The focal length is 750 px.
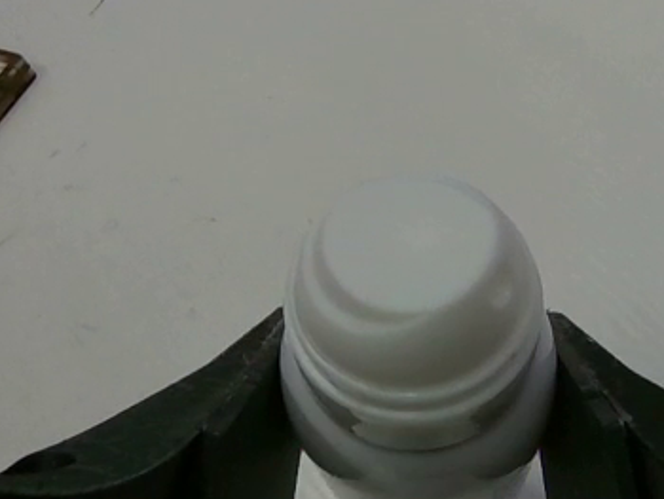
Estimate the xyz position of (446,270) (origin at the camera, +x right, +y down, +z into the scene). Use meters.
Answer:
(0.015, 0.003, 0.098)

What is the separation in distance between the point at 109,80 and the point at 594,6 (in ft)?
0.698

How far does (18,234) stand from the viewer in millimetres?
305

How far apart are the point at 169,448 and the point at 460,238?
4.6cm

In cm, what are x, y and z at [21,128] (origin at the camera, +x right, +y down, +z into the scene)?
(-13.2, -5.3, 33.5)

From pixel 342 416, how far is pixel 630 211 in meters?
0.181

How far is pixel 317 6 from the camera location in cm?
33.4

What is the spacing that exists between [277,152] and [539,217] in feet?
0.346

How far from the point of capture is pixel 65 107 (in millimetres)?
336

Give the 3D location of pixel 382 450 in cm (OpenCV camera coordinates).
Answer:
(0.7, 2.8, 10.6)

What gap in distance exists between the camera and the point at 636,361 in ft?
0.737

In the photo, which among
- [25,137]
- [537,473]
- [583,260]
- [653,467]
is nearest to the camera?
[653,467]

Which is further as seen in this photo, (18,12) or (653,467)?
(18,12)

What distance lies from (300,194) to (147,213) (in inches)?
2.38

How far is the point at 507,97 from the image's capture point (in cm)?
28.6

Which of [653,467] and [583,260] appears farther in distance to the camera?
[583,260]

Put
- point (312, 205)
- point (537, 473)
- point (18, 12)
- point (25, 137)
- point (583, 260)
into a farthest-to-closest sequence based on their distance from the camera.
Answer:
1. point (18, 12)
2. point (25, 137)
3. point (312, 205)
4. point (583, 260)
5. point (537, 473)

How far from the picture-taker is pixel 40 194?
31.3cm

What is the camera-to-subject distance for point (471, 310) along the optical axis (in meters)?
0.095

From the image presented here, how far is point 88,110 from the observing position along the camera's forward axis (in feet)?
1.087

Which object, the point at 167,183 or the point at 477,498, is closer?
the point at 477,498

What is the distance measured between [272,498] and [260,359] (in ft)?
0.068

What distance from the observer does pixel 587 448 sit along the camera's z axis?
0.093 meters
